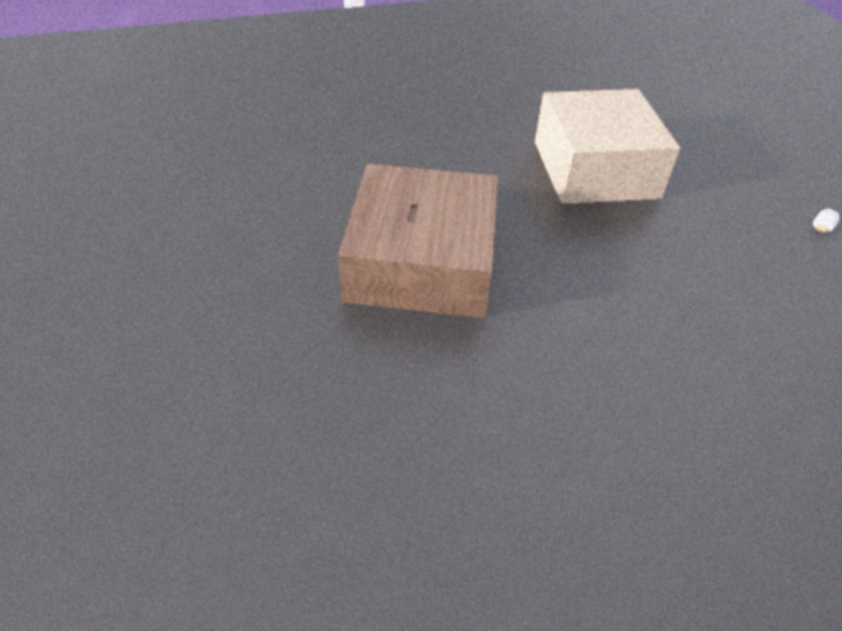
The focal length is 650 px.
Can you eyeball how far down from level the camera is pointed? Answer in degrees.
48°
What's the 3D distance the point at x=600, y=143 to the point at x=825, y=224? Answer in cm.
19.0 centimeters
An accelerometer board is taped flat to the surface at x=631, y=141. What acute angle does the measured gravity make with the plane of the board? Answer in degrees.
88°
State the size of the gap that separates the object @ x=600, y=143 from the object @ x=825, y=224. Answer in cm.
11.6 centimeters
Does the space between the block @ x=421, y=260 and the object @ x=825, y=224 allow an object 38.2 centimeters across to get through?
no
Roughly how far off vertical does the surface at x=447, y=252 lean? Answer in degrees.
90°
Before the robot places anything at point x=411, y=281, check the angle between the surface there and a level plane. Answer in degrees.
90°
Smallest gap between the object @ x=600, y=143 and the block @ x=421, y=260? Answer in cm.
6.5 centimeters
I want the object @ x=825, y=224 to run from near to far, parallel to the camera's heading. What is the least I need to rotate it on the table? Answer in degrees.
41°
